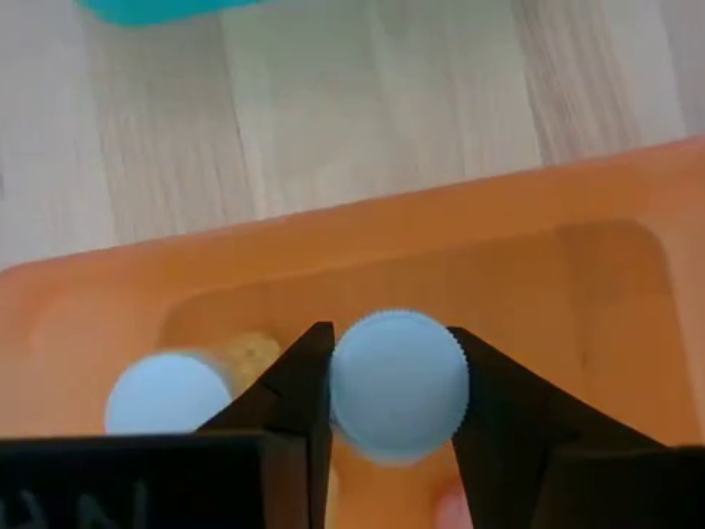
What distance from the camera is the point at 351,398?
85mm

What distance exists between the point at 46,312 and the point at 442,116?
14.9 cm

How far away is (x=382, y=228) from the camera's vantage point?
15.7 centimetres

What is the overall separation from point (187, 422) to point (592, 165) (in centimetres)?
14.2

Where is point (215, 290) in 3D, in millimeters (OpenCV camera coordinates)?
(-46, 9, 158)

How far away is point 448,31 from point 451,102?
24 mm

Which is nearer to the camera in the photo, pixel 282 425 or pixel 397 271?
pixel 282 425

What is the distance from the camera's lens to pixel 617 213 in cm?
15.4

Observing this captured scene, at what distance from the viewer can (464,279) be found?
0.509 feet

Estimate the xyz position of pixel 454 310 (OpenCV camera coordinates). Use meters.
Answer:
(0.033, 0.015, 0.155)

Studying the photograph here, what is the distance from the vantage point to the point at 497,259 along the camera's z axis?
0.508 ft

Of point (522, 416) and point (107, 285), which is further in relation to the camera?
point (107, 285)

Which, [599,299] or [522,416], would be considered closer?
[522,416]

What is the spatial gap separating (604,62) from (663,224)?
5.7cm

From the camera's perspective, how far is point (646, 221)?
153mm

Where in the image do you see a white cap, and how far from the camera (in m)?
(397, 385), 0.086 m

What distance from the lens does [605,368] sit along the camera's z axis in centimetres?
15.2

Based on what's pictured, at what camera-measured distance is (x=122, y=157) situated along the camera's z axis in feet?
0.533
